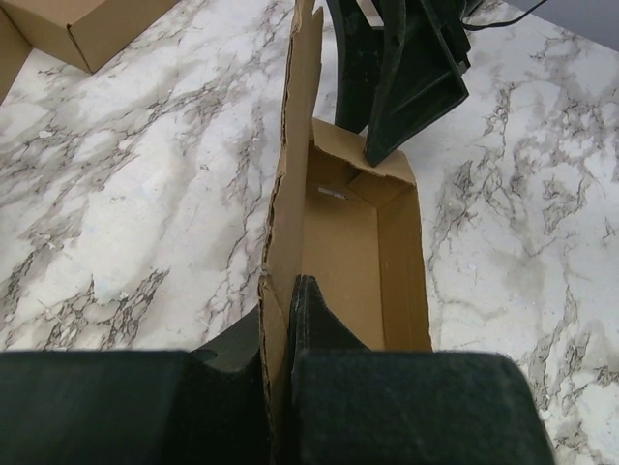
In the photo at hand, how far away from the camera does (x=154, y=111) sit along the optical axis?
37.2cm

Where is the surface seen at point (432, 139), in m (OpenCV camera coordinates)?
(0.125, -0.102, 0.394)

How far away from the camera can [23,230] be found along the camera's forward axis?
0.30 meters

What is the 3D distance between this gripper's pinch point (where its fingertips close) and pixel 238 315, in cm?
15.7

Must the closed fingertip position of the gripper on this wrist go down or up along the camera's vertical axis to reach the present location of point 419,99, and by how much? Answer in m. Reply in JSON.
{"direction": "up", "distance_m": 0.114}

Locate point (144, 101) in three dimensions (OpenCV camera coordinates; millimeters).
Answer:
(-169, -136, 377)

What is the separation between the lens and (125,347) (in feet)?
0.90

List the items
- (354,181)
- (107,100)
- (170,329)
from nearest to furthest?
(170,329) < (354,181) < (107,100)

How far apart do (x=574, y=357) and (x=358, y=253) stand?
0.639 ft

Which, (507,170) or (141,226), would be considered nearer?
(141,226)

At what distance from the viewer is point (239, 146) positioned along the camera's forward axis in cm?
36.4

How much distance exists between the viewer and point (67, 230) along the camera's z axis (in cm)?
30.9

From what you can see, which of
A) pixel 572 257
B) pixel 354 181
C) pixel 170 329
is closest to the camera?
pixel 170 329

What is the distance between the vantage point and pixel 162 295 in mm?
293

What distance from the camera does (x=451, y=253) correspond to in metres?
0.34

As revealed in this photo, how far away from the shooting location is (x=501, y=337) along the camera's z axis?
0.31m

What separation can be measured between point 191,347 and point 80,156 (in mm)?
206

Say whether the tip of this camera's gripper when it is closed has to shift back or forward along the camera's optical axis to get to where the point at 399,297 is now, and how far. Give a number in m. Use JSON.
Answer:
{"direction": "forward", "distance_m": 0.127}

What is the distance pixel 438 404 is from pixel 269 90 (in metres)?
0.41

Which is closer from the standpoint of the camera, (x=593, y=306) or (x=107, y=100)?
(x=593, y=306)

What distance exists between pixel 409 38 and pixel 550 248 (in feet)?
0.78

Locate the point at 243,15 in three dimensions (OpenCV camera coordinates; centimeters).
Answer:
(-8.4, -26.7, 45.1)

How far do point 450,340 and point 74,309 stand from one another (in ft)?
0.95

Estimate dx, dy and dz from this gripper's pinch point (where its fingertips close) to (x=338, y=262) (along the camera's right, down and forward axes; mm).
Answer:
(27, 1, 152)

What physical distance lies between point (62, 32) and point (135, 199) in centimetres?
17.7

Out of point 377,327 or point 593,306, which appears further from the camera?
point 593,306

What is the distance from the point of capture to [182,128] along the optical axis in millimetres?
366
